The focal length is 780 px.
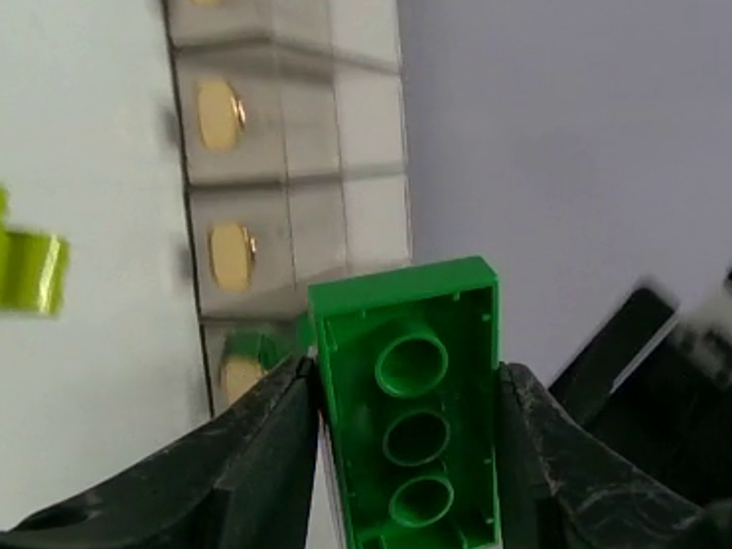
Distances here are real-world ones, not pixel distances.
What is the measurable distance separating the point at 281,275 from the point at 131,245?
0.270 feet

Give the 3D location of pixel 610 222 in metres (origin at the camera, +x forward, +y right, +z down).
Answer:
(0.810, 0.262, -0.056)

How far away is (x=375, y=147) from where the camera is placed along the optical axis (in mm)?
658

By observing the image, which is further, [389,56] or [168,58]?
[389,56]

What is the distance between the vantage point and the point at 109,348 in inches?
16.10

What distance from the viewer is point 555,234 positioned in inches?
32.80

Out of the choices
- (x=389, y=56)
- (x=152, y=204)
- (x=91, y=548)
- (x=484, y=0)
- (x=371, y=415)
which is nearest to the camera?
(x=91, y=548)

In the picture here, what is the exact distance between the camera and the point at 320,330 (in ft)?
0.421

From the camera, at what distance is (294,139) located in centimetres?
59.6

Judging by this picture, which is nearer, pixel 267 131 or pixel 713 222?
pixel 267 131

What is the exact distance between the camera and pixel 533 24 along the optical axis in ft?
2.695

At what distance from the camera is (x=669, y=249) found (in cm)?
79.1

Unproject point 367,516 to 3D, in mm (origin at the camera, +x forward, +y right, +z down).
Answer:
(150, 1, 47)

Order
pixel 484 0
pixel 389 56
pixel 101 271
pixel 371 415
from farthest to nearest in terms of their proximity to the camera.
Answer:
1. pixel 484 0
2. pixel 389 56
3. pixel 101 271
4. pixel 371 415

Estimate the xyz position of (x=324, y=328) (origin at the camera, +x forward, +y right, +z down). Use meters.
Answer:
(0.129, -0.007, 0.009)

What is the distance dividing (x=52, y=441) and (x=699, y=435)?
29.7 centimetres

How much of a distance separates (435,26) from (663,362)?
61.0 cm

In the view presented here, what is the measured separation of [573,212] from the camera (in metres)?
0.824

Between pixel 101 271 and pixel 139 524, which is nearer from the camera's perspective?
pixel 139 524

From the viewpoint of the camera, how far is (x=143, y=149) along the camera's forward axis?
0.437m

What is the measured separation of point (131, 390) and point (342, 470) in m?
0.307

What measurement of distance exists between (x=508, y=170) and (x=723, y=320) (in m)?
0.533

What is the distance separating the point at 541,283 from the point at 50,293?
2.023ft
